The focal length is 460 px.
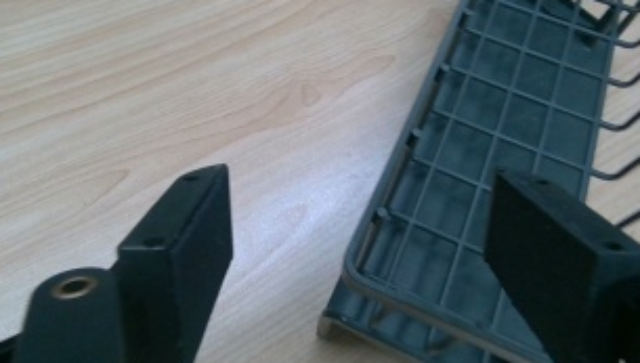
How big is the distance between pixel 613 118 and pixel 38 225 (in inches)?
12.15

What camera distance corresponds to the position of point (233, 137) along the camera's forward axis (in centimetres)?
24.0

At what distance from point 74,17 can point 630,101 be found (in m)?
0.334

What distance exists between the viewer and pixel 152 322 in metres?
0.074

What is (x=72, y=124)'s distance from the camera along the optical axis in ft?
0.782

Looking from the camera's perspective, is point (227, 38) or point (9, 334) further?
point (227, 38)

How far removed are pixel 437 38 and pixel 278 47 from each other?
98 mm

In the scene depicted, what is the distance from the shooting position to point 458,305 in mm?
190

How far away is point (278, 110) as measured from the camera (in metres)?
0.249

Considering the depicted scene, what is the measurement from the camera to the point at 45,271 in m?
0.203

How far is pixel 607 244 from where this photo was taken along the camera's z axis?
0.236ft

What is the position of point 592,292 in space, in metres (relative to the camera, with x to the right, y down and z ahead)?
(0.042, 0.017, 0.071)

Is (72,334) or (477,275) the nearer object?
(72,334)

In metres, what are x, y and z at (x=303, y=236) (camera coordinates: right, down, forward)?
(-0.008, 0.026, 0.218)

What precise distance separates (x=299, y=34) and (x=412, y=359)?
0.194m

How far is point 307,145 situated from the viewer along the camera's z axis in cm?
24.0

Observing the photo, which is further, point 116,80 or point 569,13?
point 569,13
